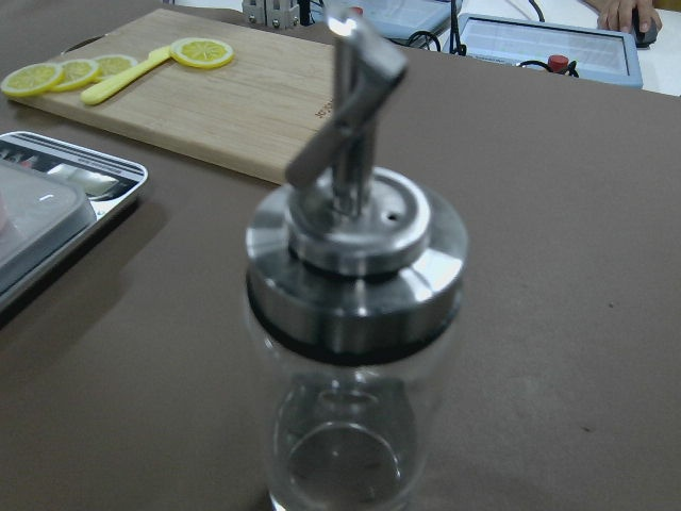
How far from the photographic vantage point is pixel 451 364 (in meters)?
0.278

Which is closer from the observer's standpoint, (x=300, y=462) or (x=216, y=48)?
(x=300, y=462)

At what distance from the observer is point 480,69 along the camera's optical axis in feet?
1.826

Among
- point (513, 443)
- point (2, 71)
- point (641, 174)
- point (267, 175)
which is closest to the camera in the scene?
point (513, 443)

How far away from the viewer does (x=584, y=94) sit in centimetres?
52.0

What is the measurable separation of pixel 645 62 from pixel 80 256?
91.8cm

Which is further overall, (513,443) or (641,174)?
(641,174)

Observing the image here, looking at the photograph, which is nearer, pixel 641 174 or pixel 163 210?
pixel 163 210

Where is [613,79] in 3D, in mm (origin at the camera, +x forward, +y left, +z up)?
(711, -393, 253)

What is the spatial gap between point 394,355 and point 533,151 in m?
0.372

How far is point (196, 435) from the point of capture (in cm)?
24.5

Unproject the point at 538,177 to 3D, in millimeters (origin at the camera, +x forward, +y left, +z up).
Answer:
(411, -165, 64)

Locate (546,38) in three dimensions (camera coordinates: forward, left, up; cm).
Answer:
(82.2, -34.2, 36.0)

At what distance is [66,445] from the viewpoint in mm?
240

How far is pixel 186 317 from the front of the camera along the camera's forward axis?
0.297 meters

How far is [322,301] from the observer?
115 mm

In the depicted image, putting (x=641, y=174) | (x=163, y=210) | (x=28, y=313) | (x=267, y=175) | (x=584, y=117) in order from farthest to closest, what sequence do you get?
(x=584, y=117), (x=641, y=174), (x=267, y=175), (x=163, y=210), (x=28, y=313)

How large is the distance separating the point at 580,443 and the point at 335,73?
0.766 feet

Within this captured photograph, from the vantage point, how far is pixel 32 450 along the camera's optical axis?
237 mm

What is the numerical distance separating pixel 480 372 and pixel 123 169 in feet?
0.946

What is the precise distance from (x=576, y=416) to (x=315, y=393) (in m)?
0.182

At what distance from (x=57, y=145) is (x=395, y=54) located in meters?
0.385

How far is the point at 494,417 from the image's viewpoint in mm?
256
